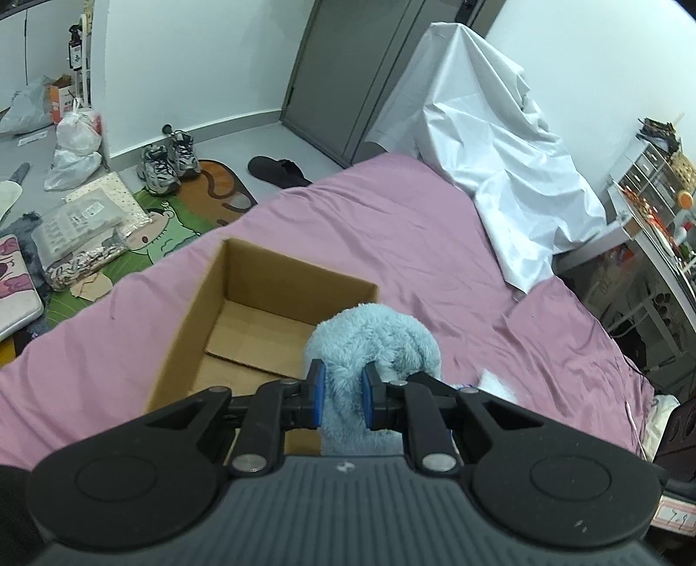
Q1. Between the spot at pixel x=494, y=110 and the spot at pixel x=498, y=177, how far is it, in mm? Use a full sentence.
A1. The real-world distance between the spot at pixel x=498, y=177 and the spot at pixel x=494, y=110 is approximately 219 mm.

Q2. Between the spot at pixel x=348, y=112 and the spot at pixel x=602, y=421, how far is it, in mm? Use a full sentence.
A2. The real-world distance between the spot at pixel x=602, y=421 and the spot at pixel x=348, y=112 is approximately 1398 mm.

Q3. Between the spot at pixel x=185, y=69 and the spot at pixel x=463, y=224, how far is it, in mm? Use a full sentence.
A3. The real-world distance between the spot at pixel x=463, y=224 and the spot at pixel x=185, y=69 is approximately 1132 mm.

